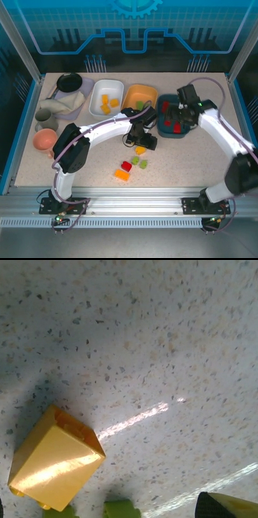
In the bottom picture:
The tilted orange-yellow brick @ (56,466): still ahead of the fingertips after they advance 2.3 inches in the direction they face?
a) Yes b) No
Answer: b
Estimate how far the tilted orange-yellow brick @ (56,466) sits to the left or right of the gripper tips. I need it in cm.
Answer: 2.0 centimetres to the left
